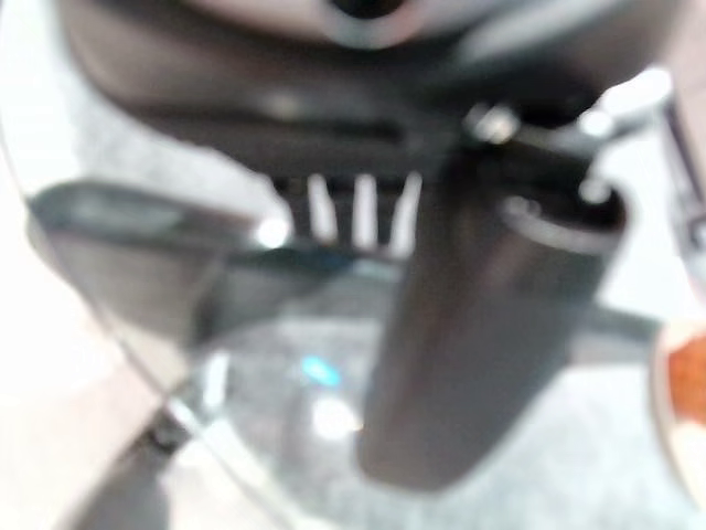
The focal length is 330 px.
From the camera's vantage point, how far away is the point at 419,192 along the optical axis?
68 millimetres

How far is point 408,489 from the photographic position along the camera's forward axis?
4.08 inches

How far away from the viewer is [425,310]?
2.44 inches

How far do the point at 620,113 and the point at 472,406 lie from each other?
0.057m

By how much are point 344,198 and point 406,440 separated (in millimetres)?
80

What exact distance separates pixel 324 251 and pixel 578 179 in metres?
0.168

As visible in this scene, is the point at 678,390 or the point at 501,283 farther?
the point at 678,390

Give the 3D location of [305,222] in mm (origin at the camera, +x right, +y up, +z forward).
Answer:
(-25, 21, 129)

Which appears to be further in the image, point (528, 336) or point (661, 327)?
point (661, 327)

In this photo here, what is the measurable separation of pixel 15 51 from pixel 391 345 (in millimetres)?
657

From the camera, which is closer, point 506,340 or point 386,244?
point 506,340

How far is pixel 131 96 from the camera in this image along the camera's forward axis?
61 millimetres

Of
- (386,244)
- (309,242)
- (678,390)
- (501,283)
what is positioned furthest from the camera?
(678,390)

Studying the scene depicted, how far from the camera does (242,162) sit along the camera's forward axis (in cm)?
7.3

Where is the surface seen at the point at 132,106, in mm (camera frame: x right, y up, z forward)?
(-44, 32, 63)

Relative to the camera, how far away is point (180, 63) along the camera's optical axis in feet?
0.168

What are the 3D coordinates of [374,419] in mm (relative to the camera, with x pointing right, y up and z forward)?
(2, -38, 89)

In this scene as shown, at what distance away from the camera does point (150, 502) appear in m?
0.201

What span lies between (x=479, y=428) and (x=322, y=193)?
0.316 ft

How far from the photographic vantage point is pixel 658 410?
0.250 m

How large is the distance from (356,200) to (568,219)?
87 mm

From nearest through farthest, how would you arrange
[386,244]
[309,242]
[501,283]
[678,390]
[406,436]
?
[501,283]
[406,436]
[386,244]
[309,242]
[678,390]

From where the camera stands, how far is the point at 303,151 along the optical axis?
0.062m
